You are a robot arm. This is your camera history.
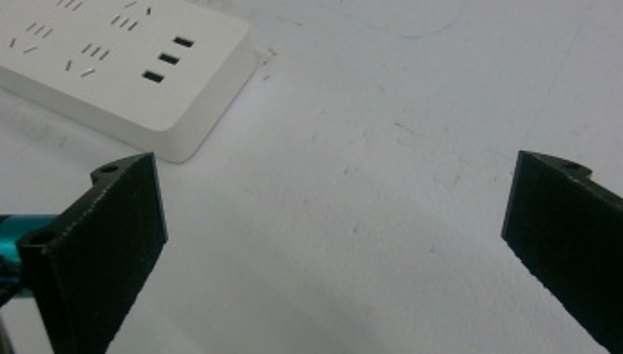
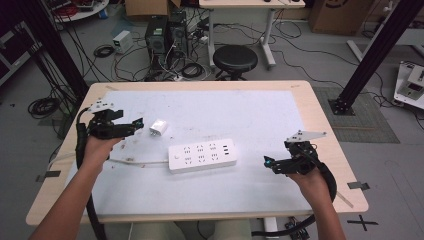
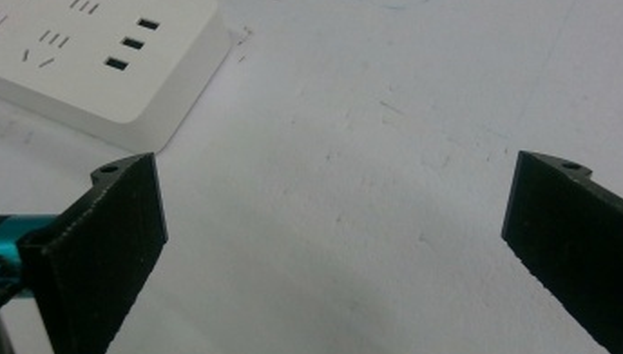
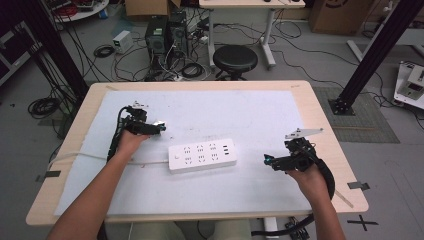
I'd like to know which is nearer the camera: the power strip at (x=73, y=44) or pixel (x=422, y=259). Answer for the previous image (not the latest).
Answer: pixel (x=422, y=259)
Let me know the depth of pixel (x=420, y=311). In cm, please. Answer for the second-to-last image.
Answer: ~16.0 cm
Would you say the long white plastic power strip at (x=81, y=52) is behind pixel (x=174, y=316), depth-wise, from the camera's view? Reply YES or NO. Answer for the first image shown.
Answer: YES
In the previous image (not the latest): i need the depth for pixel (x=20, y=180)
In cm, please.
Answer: ~19.5 cm
